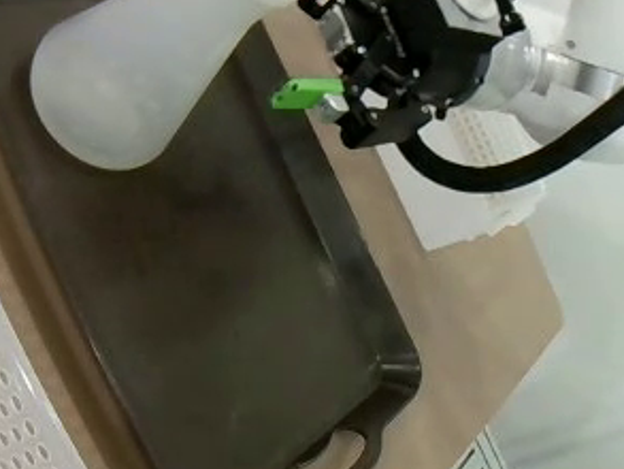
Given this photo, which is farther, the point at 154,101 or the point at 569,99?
the point at 569,99

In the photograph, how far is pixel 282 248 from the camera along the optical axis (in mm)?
582

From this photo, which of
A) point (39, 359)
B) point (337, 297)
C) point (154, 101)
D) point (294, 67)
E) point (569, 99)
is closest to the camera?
point (39, 359)

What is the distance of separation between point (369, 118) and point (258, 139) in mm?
171

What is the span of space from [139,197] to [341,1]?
0.177m

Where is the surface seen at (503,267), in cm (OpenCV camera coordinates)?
(22.6, 3.8, 89.5)

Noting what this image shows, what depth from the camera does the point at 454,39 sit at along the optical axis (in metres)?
0.472

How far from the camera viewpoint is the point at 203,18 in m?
0.392

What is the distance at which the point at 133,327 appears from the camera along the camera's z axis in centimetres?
44.7

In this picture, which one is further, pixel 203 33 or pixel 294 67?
pixel 294 67

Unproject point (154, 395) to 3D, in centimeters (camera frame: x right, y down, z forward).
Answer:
(-9.3, 9.2, 43.9)

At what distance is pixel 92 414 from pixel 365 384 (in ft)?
0.822

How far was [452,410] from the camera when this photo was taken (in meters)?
0.689

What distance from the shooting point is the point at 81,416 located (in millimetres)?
401

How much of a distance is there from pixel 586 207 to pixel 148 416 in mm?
1363

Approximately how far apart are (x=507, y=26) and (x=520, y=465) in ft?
5.190

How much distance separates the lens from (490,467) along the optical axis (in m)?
0.989

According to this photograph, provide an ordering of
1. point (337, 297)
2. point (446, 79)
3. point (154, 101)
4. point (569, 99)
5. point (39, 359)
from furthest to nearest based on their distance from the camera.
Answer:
point (337, 297), point (569, 99), point (446, 79), point (154, 101), point (39, 359)

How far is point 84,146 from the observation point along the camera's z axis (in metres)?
0.445

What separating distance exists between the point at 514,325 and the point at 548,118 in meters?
0.364

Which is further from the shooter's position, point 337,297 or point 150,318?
point 337,297

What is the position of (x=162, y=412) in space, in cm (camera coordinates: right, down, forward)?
(-8.9, 10.2, 43.9)

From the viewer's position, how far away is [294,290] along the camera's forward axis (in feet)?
1.887
